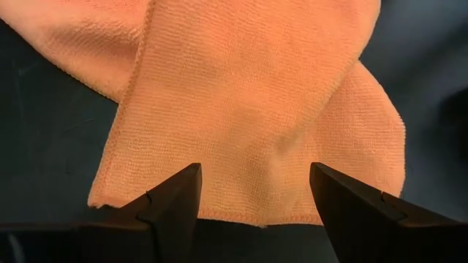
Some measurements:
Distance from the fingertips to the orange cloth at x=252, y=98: 5cm.
